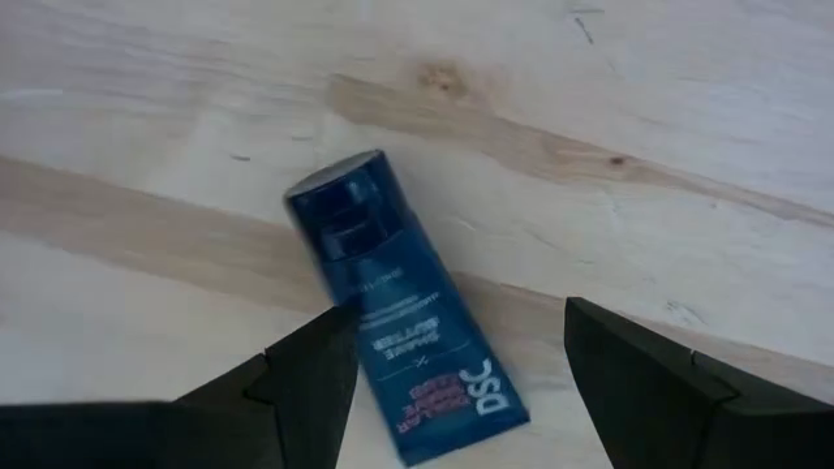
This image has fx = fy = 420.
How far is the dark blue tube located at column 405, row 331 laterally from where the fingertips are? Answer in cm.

1.4 centimetres to the left

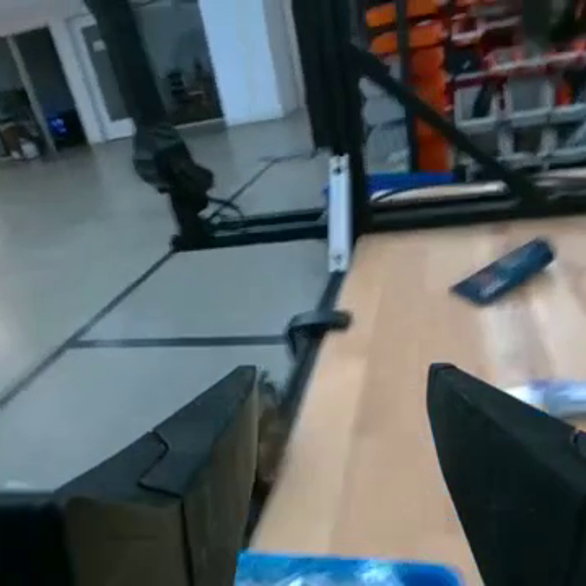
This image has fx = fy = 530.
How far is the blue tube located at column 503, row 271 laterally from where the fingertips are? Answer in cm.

19.4 centimetres to the right

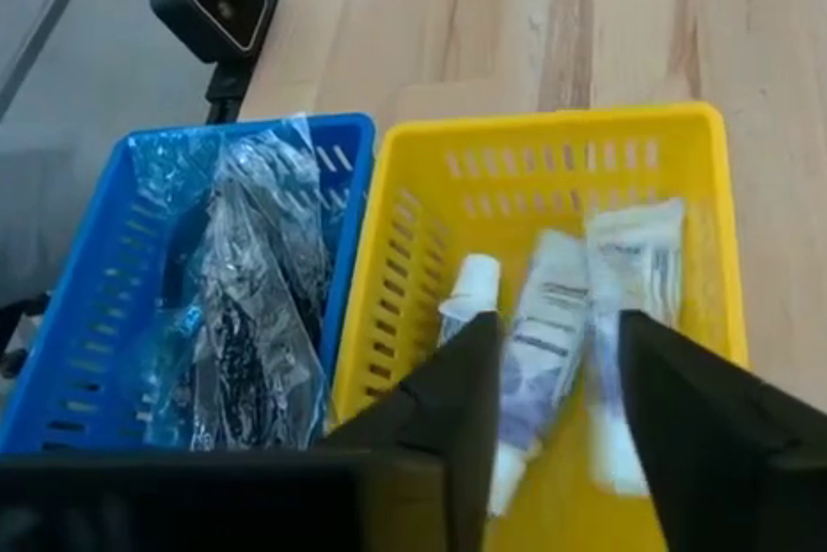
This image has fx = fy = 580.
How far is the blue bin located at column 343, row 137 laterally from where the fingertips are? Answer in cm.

6.7 centimetres to the left

